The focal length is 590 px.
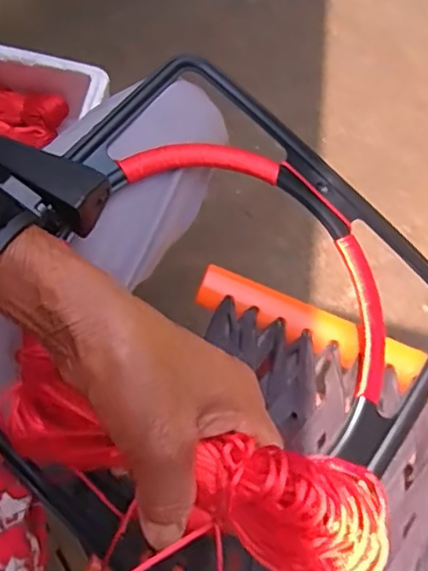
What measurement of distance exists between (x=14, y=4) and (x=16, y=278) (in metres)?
0.99

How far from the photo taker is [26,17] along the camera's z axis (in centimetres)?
101.5

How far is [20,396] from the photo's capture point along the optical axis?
31.6cm

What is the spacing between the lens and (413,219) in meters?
0.93

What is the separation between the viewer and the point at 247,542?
0.909ft

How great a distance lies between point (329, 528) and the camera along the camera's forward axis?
0.847 ft

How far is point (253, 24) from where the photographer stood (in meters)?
0.98

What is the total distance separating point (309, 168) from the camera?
1.598 feet

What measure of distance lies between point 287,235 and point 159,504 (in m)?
0.64

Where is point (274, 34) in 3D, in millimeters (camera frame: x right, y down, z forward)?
(102, -437, 976)

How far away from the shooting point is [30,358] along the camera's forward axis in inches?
13.73

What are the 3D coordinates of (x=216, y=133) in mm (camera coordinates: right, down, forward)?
(1, -141, 522)

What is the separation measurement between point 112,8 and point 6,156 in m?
0.88

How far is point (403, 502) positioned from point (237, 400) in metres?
0.28

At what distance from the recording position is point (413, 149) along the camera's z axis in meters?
0.95

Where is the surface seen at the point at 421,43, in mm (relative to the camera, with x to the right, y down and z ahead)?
(348, -418, 1000)
